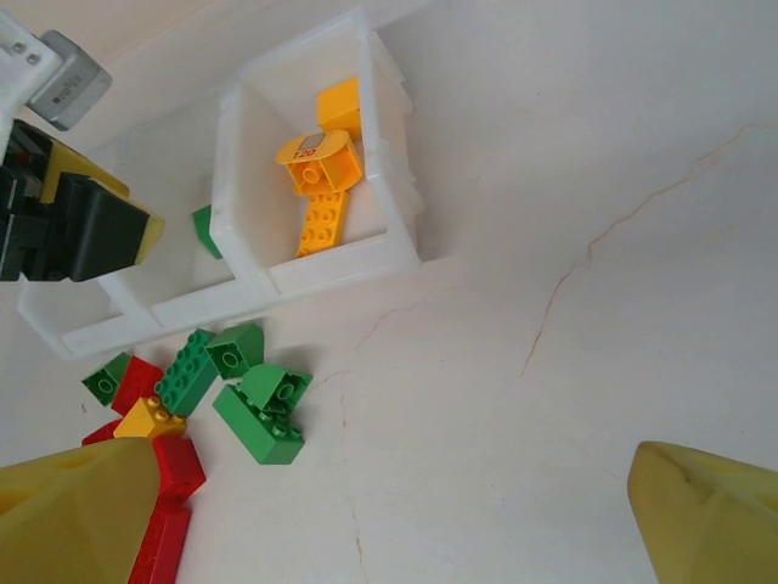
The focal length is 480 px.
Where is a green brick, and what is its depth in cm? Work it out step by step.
Pixel: (274, 443)
Edges: (227, 385), (290, 461)
Size in pixels = √((290 - 227)² + (461 - 385)²) = 99 px
Actual size ≈ 6.9 cm
Distance = focal length × actual size / size in pixels = 480 × 6.9 / 99 = 33.5 cm
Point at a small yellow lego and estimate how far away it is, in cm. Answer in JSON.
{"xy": [325, 218], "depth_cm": 36.4}
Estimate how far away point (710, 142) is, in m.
0.268
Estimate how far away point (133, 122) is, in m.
0.570
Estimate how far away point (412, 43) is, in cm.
39.7
